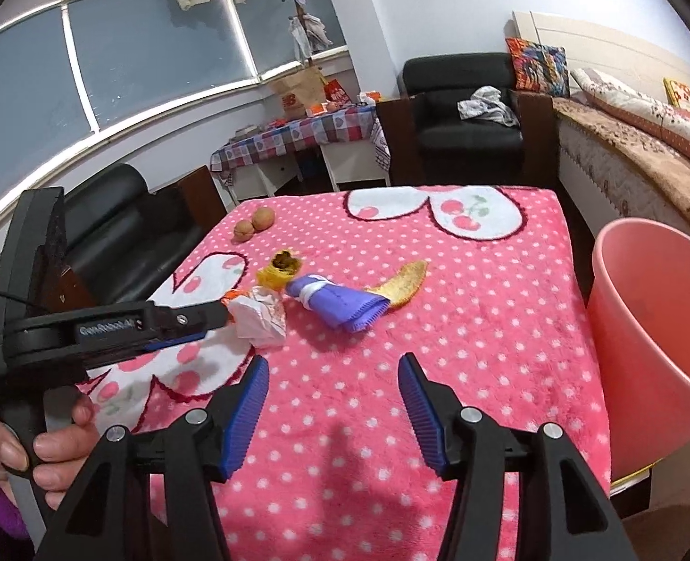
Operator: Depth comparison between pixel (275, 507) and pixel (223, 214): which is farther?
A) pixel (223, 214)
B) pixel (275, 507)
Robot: A
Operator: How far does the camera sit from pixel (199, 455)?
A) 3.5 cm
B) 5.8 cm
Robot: B
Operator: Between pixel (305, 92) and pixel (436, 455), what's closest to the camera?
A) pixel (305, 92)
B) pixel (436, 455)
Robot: B
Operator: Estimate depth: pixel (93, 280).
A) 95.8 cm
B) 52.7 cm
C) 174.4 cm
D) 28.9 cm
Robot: A
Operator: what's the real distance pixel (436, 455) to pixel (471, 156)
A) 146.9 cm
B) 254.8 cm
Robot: A
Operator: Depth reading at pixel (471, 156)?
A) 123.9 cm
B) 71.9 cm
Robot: A
